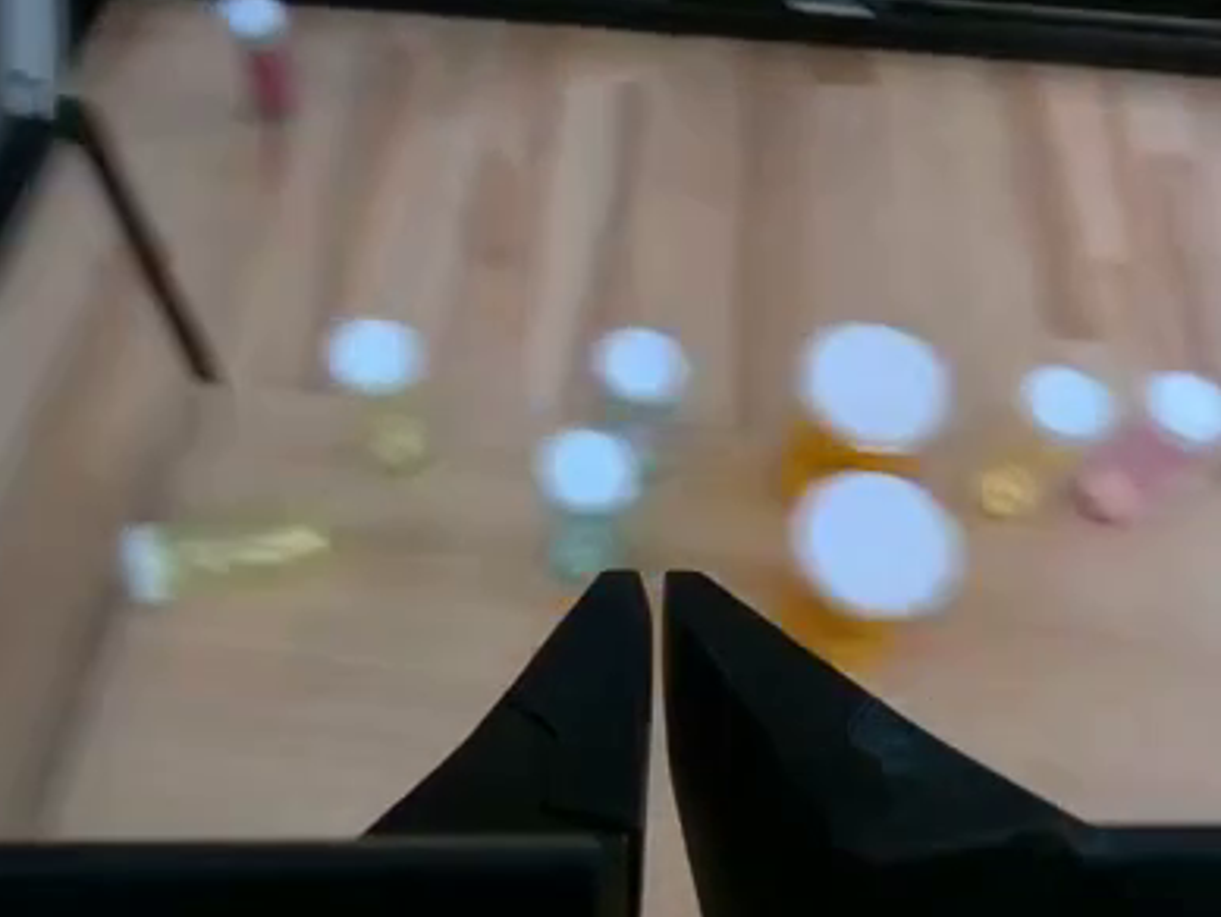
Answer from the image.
Q: To tow the broad white cap located at (877, 541) toward the nearer side edge of the picture, do you pull it left?
A: no
Q: Turned a quarter turn counterclockwise, would the small bottle located at (591, 478) sit above the broad white cap located at (877, 541) in the picture?
A: no
